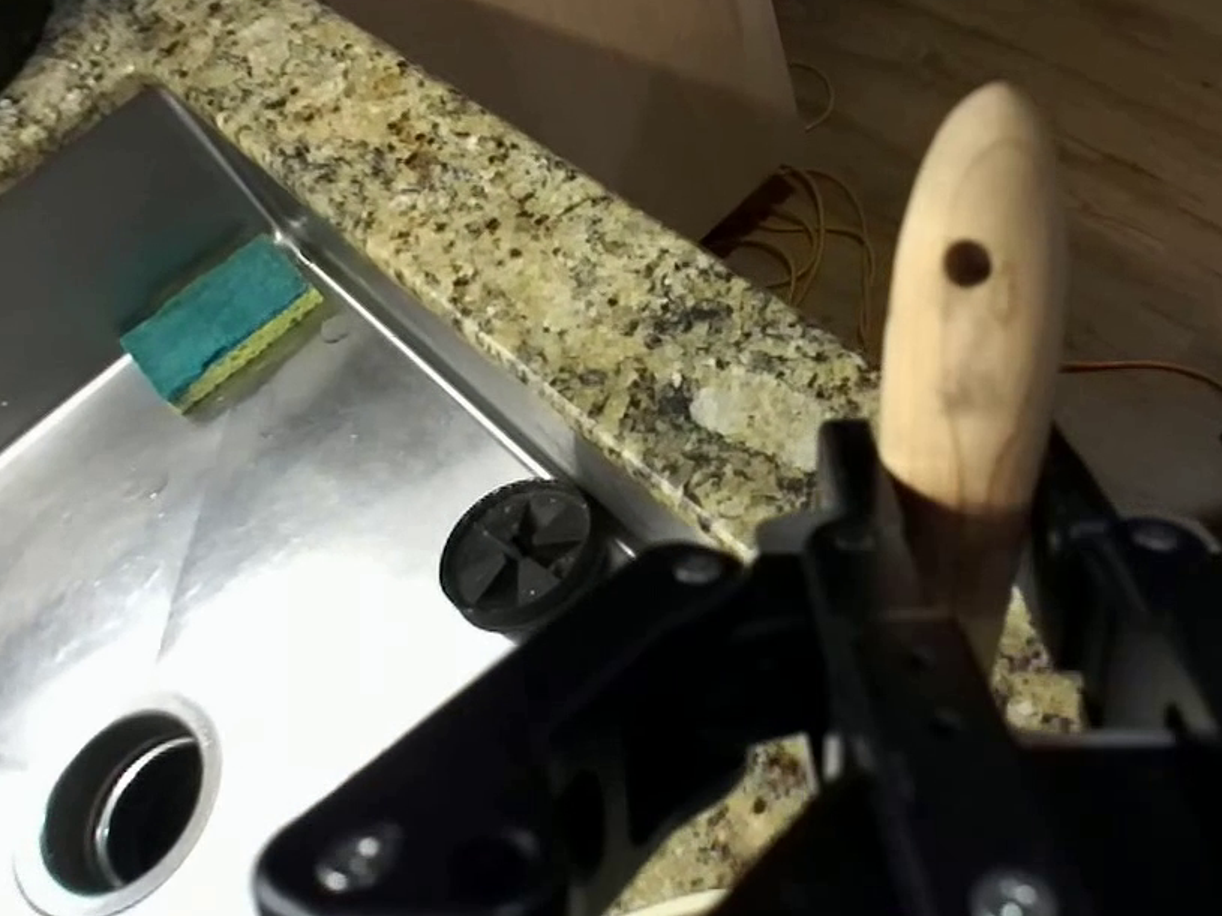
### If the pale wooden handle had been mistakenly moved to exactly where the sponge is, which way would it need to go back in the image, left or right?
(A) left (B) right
(B)

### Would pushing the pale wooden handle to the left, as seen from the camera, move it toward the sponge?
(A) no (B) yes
(B)

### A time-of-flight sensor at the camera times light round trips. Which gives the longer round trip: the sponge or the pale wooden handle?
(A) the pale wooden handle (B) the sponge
(B)

